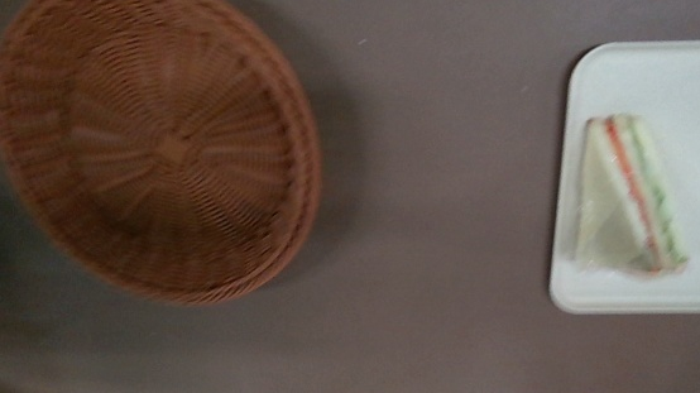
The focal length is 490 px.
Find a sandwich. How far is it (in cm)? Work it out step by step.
Location: (627, 228)
Endpoints: (582, 189), (670, 195)
Size in pixels = √((670 - 582)² + (195 - 189)²) = 88 px
Physical size ≈ 8.0 cm
Depth = focal length × physical size / size in pixels = 490 × 8.0 / 88 = 44.5 cm
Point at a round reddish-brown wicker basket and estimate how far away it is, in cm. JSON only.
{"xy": [161, 147], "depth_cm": 46.5}
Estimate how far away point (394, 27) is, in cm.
42.7
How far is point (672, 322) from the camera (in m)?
0.535
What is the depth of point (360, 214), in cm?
49.9
